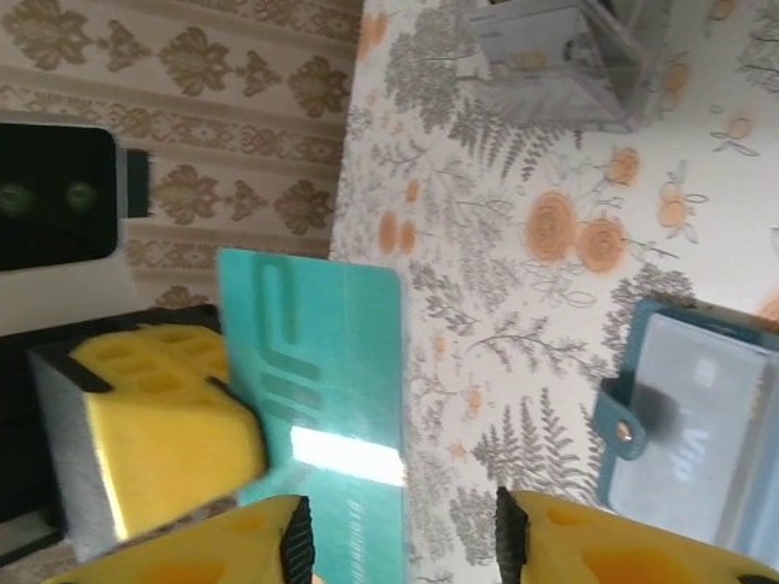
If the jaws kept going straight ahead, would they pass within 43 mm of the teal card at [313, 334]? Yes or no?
Yes.

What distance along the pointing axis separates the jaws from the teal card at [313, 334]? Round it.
2 cm.

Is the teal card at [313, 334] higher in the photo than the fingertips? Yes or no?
Yes.

